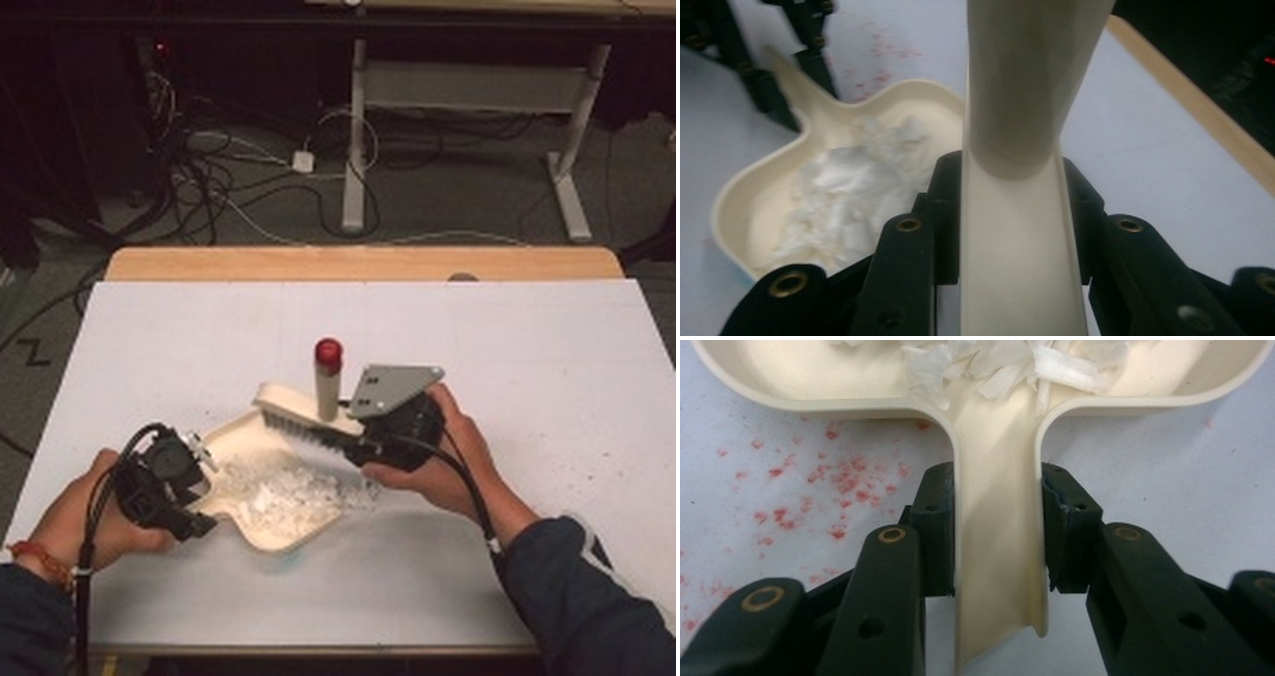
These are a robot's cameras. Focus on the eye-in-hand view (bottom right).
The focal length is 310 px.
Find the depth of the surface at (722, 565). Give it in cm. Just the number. 11.0
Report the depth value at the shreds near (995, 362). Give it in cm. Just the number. 9.3
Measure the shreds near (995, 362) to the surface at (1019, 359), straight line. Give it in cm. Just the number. 0.8
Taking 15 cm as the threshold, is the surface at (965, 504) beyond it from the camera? no
